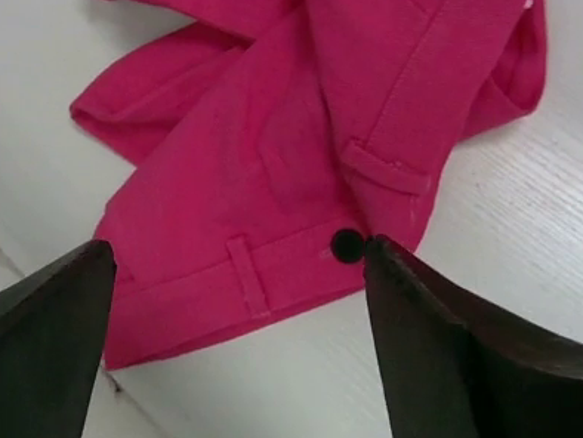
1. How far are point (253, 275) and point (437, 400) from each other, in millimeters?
260
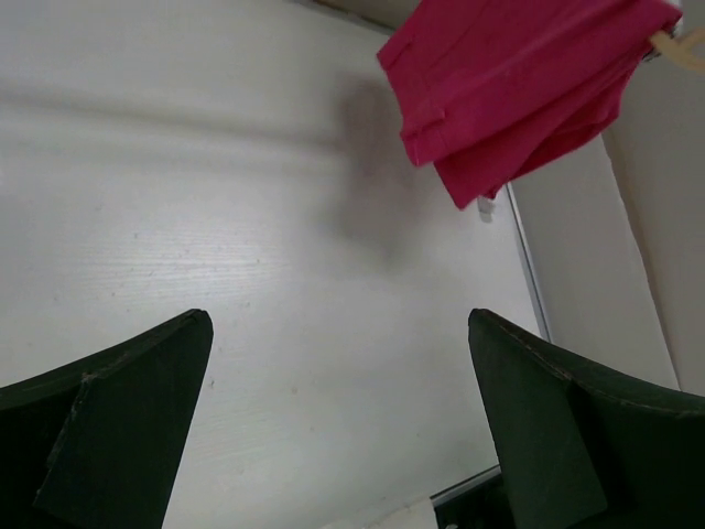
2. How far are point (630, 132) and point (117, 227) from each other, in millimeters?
820
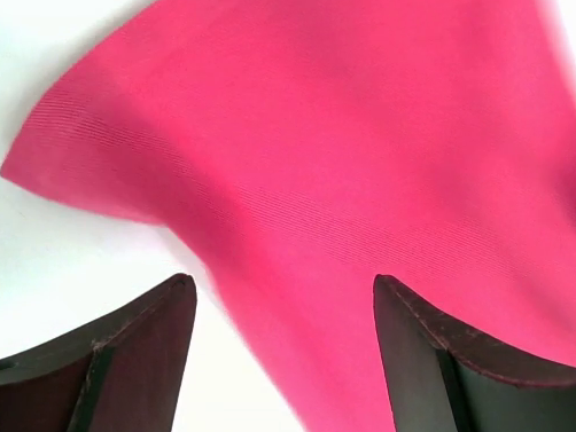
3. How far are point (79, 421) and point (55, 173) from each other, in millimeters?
155
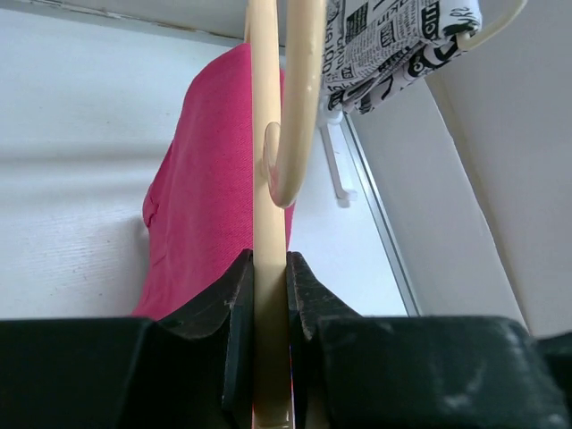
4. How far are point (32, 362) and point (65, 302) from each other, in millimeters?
420
